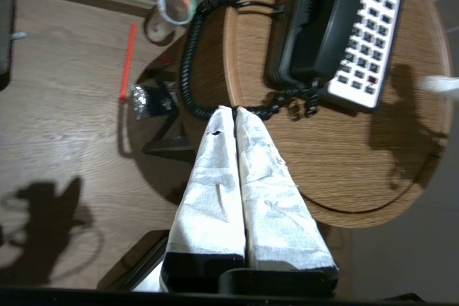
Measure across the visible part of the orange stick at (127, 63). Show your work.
Actual span ≈ 23.6 cm
Edges: (122, 103), (133, 23)
Span in pixels = √((133 − 122)² + (103 − 23)²) = 81 px
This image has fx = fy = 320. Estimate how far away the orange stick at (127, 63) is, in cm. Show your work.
Depth = focal length × actual span / span in pixels = 320 × 23.6 / 81 = 93.2 cm
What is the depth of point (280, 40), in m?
0.33
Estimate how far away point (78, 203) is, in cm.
82.0
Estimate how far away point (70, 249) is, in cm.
80.7
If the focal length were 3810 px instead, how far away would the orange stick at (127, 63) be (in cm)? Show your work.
Depth = focal length × actual span / span in pixels = 3810 × 23.6 / 81 = 1110.1 cm
